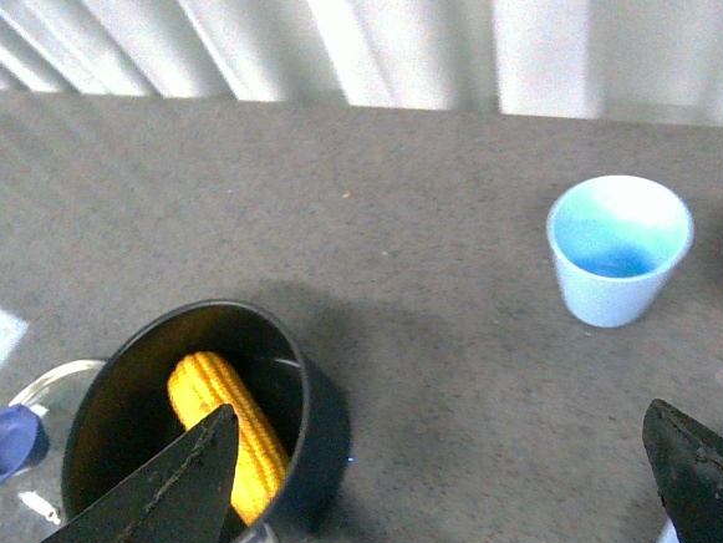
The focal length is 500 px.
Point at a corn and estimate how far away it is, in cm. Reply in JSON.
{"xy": [203, 382], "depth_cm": 35.5}
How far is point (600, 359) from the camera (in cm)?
33.8
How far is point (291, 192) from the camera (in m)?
0.508
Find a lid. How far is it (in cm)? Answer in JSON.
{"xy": [37, 420], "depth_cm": 38.3}
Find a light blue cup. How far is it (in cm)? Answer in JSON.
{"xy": [620, 231], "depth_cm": 32.3}
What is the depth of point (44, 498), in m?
0.396
